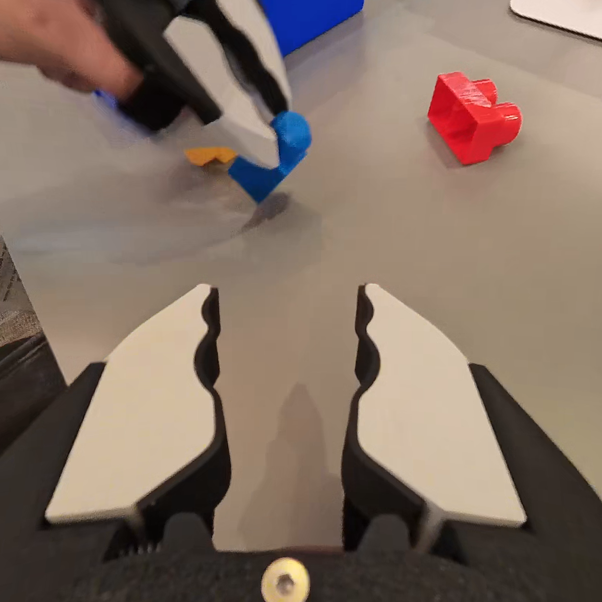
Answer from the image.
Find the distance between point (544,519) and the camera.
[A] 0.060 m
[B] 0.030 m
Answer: A
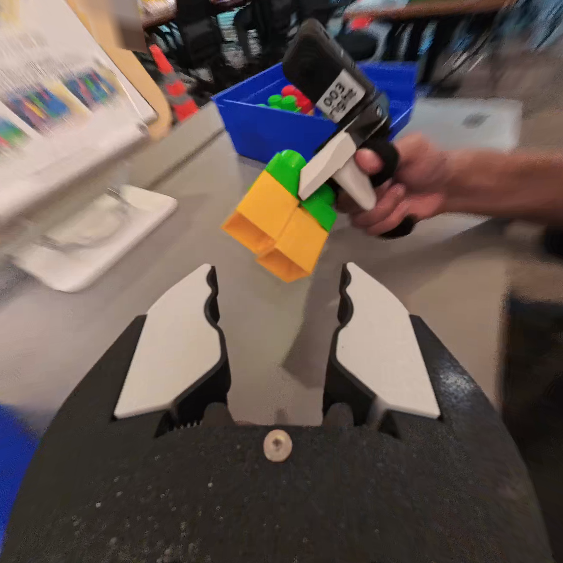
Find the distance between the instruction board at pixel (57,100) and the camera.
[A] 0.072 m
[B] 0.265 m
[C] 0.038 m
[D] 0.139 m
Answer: B
